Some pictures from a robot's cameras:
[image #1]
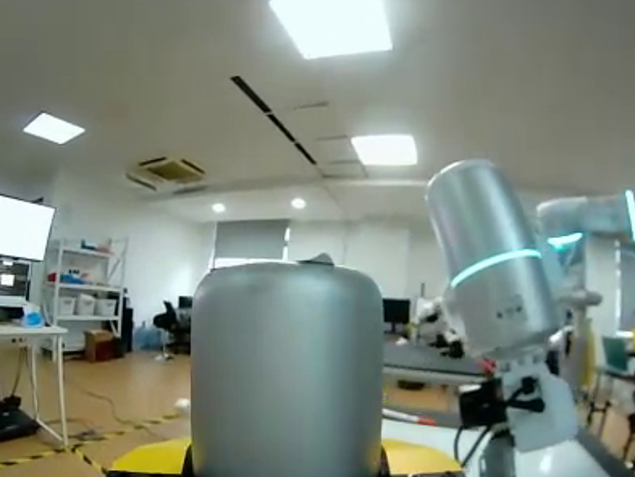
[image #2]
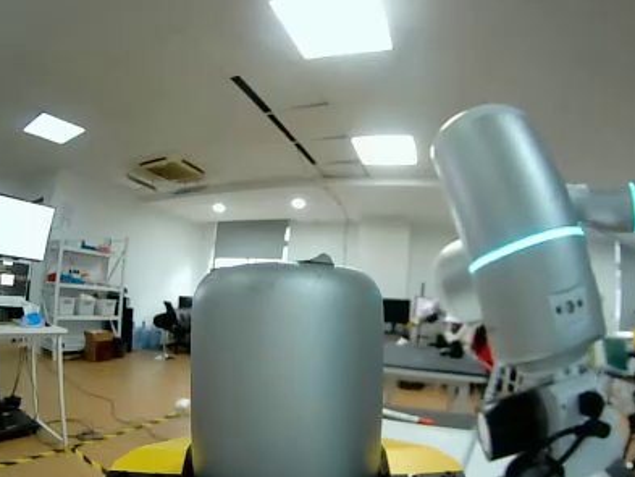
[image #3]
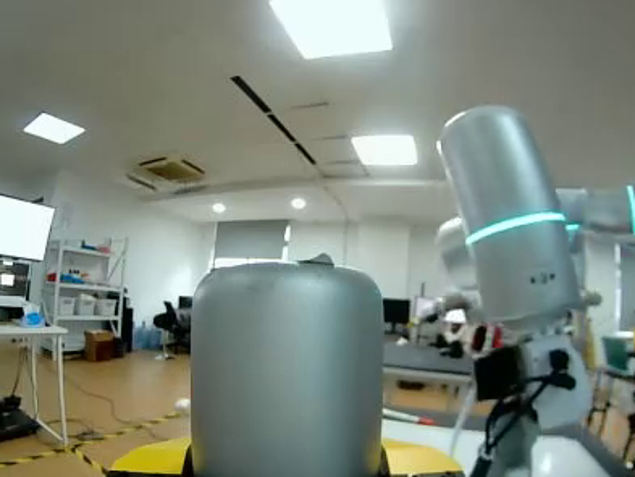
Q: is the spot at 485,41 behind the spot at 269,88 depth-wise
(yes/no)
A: No
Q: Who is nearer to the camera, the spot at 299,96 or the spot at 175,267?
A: spot at 299,96
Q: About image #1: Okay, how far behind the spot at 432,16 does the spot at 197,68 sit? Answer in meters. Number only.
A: 0.60
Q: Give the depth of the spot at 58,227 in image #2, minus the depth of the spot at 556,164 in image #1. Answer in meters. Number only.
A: 0.82
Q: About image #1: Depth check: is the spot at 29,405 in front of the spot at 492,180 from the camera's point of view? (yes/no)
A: No
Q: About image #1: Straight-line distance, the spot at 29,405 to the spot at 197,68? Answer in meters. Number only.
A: 2.92
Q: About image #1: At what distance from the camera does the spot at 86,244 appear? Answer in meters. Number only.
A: 3.91
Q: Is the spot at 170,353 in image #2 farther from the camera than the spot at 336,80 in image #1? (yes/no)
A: Yes
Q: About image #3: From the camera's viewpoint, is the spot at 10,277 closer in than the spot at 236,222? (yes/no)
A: Yes
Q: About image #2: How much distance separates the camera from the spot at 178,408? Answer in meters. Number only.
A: 2.48
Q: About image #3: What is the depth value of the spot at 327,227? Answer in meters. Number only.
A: 5.46
